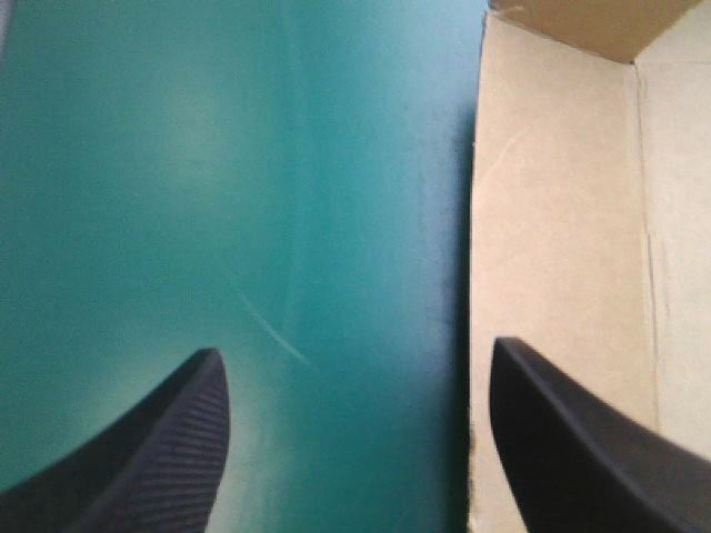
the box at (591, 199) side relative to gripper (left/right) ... right
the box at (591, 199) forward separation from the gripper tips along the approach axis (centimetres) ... 17
